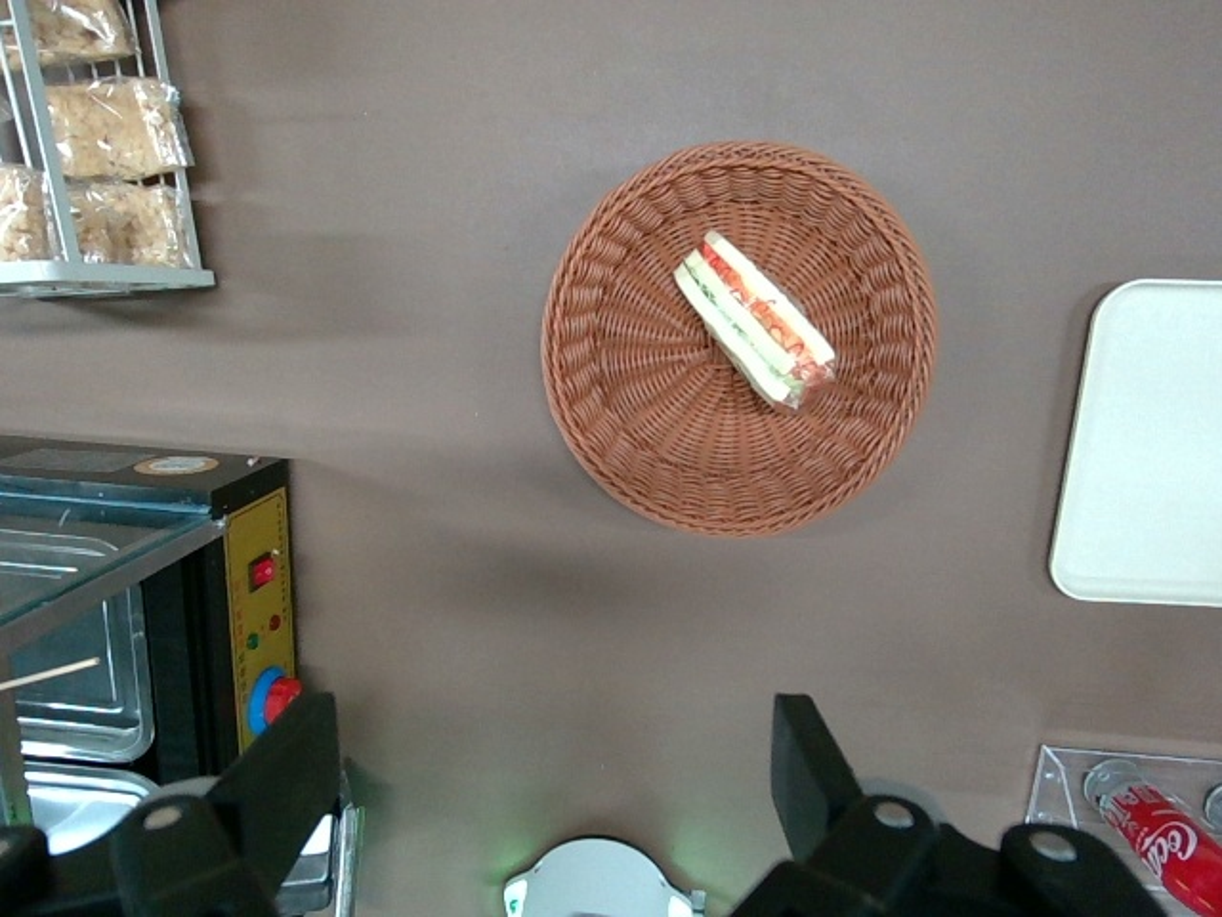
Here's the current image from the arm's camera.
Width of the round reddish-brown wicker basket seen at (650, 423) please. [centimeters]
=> Looks like 29.0cm.
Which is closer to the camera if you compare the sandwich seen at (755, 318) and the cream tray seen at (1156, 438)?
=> That's the sandwich.
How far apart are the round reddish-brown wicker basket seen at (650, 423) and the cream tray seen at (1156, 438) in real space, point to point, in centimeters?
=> It's about 41.0cm.
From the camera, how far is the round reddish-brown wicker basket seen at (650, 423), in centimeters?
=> Approximately 61.4cm.
